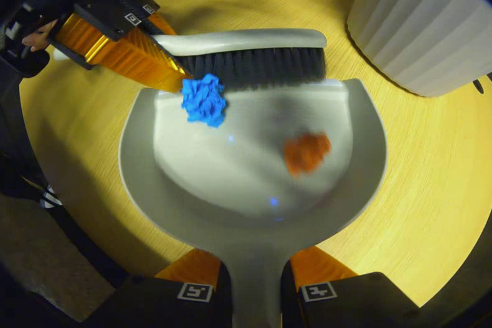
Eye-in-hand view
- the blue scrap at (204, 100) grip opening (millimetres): 38
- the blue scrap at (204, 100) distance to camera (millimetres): 160
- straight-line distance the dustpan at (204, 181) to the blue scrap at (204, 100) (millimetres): 77
